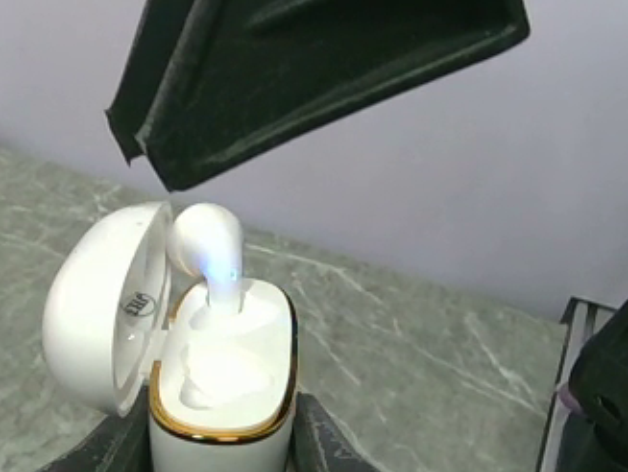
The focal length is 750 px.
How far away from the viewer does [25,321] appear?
0.579m

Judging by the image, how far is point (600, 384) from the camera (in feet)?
1.358

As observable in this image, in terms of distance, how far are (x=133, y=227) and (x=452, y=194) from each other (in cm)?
63.8

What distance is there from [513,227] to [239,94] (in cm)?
61.3

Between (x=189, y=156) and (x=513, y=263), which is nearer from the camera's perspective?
(x=189, y=156)

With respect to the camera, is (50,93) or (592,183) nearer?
(592,183)

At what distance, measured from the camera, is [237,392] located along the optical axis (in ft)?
0.373

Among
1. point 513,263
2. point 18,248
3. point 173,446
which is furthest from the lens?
point 513,263

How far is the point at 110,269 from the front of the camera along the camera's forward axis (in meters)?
0.115

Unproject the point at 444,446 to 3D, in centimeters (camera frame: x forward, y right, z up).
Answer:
(52.4, 9.1, -14.8)

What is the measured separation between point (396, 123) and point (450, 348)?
228mm

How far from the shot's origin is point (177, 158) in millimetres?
156

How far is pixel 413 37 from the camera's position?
0.163 meters

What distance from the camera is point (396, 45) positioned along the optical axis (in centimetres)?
16.3

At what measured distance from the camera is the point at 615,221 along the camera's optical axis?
699 mm

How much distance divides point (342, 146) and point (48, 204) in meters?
0.304

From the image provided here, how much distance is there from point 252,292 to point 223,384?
0.027 m

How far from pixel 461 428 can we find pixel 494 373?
84 mm

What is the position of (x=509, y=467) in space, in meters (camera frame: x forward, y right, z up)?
(0.514, 0.135, -0.160)

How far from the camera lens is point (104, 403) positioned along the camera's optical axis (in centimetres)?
10.8

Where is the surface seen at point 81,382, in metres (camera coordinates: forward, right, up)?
(0.105, -0.033, -0.021)

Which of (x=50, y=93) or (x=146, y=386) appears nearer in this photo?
(x=146, y=386)

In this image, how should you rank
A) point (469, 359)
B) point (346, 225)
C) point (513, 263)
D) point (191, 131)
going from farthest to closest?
point (346, 225), point (513, 263), point (469, 359), point (191, 131)
